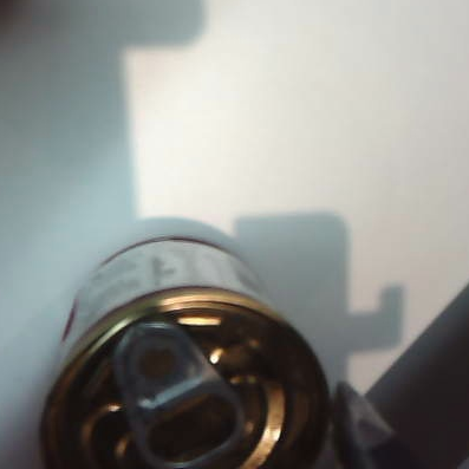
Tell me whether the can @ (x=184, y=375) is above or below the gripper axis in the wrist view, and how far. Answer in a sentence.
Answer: For the arm to point straight at the can @ (x=184, y=375), its up/down shift in the gripper's own frame is 0.2in up.
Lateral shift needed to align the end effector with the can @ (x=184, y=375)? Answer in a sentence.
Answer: To line the gripper up with the can @ (x=184, y=375), it needs to move 0.2in to the right.
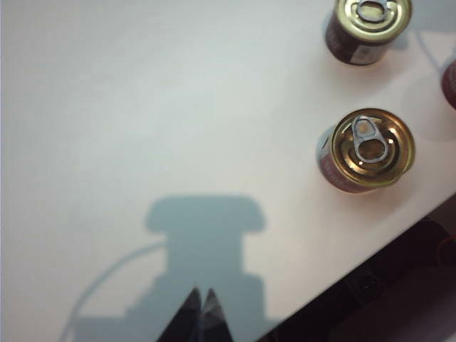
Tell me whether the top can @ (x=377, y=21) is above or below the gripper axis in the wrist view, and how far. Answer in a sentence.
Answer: For the arm to point straight at the top can @ (x=377, y=21), its up/down shift in the gripper's own frame is 2.4in up.
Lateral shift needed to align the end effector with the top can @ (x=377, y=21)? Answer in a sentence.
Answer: To line the gripper up with the top can @ (x=377, y=21), it needs to move 4.3in to the right.
